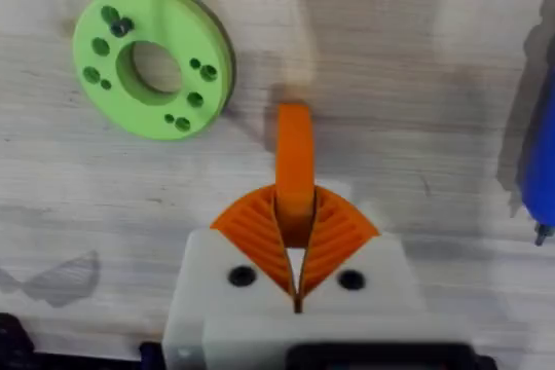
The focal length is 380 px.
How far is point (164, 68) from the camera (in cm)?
23.2
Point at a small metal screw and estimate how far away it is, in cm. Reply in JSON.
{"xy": [122, 26], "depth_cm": 19.3}
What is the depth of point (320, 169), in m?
0.266
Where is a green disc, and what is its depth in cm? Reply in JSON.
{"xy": [163, 116], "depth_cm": 23.0}
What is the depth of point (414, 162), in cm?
25.8
